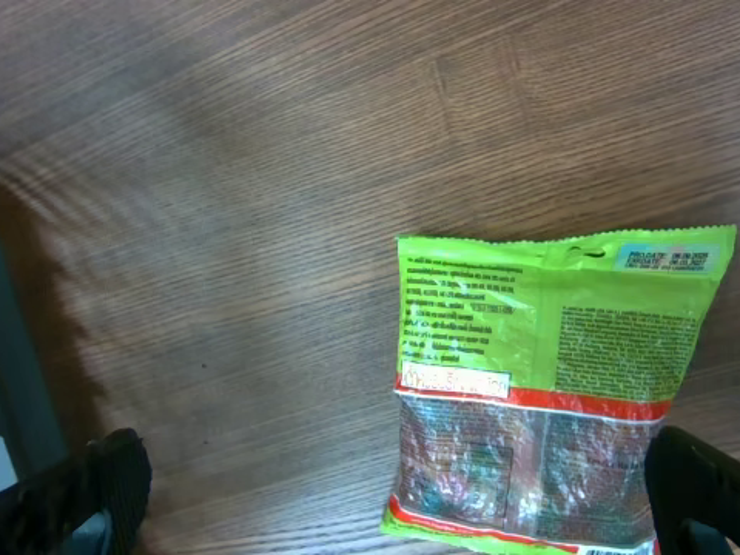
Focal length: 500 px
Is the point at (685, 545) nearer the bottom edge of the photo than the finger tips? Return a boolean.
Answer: true
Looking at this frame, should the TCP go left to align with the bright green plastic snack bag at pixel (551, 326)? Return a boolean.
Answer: false
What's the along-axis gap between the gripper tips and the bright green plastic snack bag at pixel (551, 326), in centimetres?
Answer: 11.8 cm
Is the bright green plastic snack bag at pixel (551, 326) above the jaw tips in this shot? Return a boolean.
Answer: true
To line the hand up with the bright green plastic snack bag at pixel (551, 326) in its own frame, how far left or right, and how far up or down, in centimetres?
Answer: 6.7 cm right, 4.4 cm down
